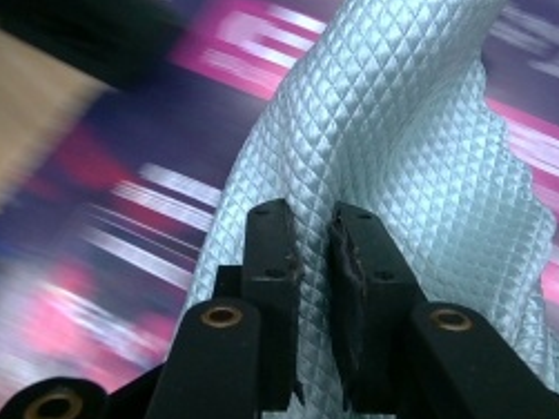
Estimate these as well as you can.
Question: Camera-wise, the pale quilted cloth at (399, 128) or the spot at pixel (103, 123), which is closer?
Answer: pale quilted cloth at (399, 128)

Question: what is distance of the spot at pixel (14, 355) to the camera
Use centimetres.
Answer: 11.8

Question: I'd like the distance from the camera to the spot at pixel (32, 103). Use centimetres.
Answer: 14.0

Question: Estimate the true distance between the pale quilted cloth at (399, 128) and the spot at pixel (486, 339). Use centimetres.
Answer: 4.6

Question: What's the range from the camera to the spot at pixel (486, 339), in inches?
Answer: 2.5

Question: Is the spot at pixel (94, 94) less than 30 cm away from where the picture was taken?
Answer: yep

